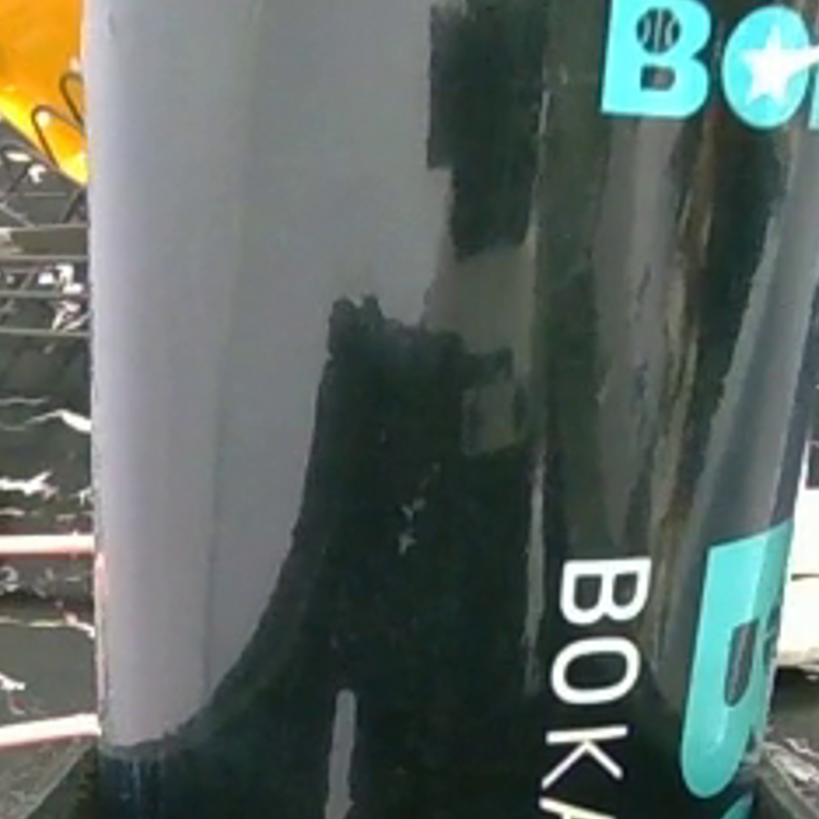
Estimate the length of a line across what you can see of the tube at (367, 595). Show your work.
Real size ~ 5.7 cm
Endpoints: (103, 595), (778, 595)
Size in the image = 778 - 103 = 675 px
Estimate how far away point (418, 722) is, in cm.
10.3
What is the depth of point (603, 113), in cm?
8.8
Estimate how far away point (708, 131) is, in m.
0.091
